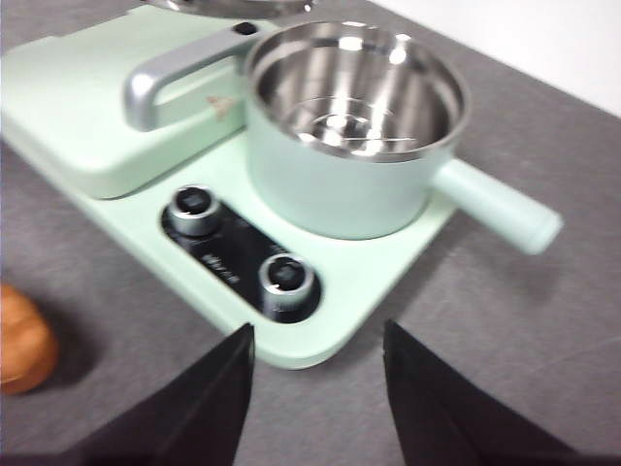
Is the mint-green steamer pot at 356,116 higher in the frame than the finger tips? Yes.
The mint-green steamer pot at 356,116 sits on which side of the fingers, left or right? The mint-green steamer pot at 356,116? right.
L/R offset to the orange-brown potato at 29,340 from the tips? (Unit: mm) Looks like 174 mm to the left.
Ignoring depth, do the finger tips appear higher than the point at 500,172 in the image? No.
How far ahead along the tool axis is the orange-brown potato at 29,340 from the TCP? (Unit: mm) 118 mm forward.
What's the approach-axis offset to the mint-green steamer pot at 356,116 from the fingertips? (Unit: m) About 0.278 m along the axis.
